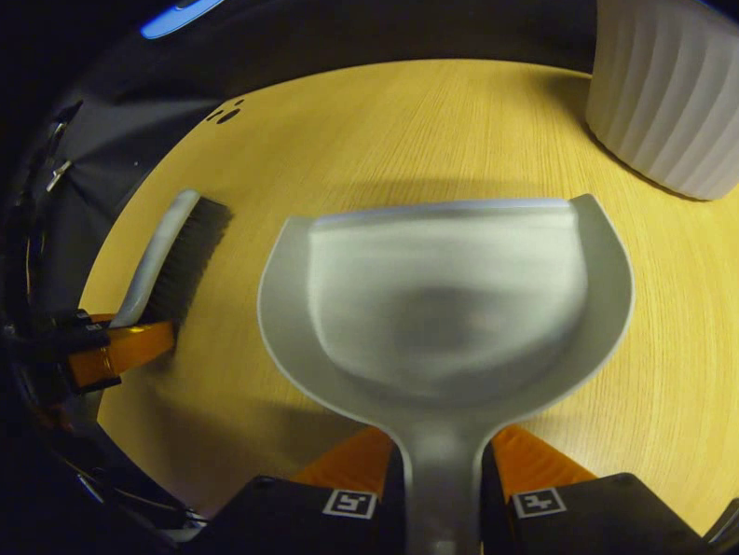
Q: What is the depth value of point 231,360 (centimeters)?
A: 19.7 cm.
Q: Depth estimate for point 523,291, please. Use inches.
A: 6.2 in.
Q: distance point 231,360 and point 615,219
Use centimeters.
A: 30.8 cm.
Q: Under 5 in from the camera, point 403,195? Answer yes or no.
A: No.
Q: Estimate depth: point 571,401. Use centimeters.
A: 12.1 cm.
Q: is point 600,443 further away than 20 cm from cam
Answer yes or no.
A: No.
